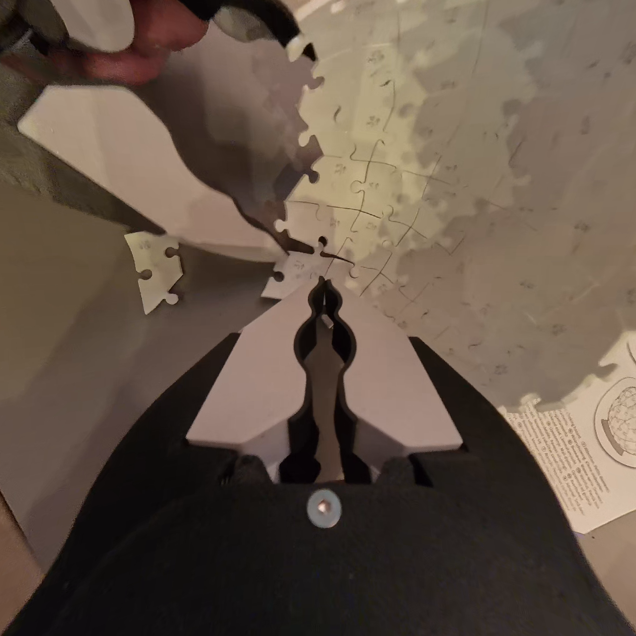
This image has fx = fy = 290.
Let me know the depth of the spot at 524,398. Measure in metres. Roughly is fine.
0.09 metres
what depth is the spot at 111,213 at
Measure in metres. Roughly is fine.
0.09 metres
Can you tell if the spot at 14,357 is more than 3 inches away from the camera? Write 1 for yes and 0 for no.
1
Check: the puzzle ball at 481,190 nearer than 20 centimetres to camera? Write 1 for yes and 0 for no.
1
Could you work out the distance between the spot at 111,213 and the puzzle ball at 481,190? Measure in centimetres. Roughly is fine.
13 centimetres
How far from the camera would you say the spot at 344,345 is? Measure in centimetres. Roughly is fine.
10 centimetres
